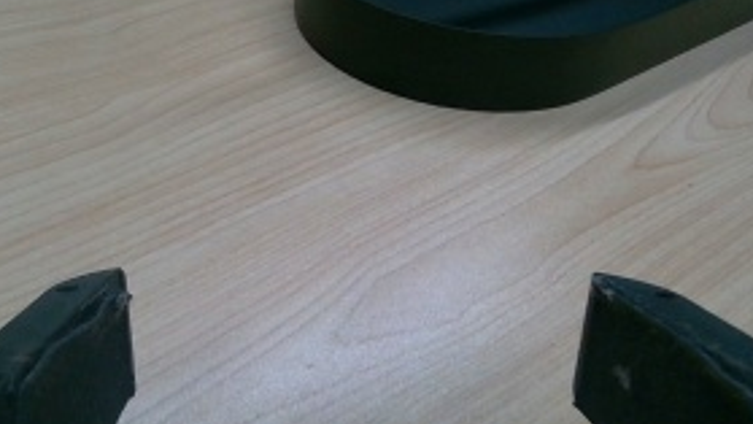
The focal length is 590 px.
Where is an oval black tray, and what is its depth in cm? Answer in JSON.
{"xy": [538, 60], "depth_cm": 20.5}
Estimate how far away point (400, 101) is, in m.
0.223
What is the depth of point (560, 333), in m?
0.157
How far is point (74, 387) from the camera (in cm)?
7.6
